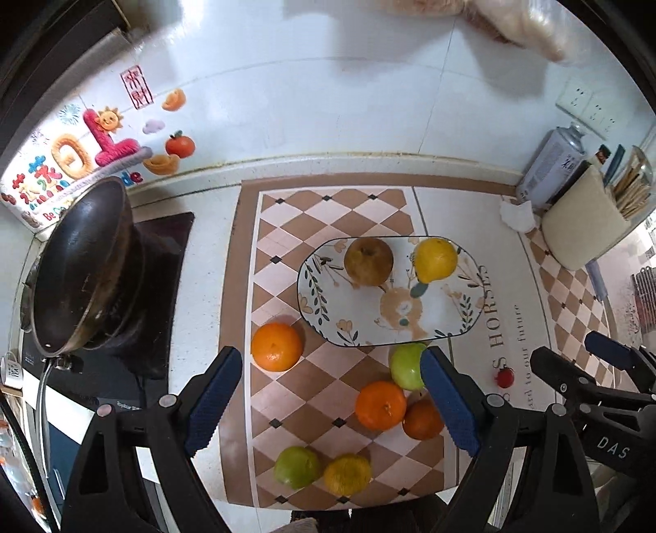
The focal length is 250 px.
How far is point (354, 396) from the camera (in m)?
0.307
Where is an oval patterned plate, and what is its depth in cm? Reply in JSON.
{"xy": [447, 312], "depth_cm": 34.2}
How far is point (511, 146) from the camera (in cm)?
37.5
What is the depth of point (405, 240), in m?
0.372
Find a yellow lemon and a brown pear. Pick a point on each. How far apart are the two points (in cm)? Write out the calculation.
Yellow lemon: pixel (436, 259), depth: about 31.7 cm
Brown pear: pixel (368, 261), depth: about 31.4 cm
Gap across the image: about 9.5 cm
Depth gap = 31.7 - 31.4 = 0.3 cm
Total distance = sqrt(gap across the image^2 + depth gap^2) = sqrt(9.5^2 + 0.3^2) = 9.5 cm
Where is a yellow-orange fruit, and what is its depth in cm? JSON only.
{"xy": [347, 474], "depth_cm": 22.1}
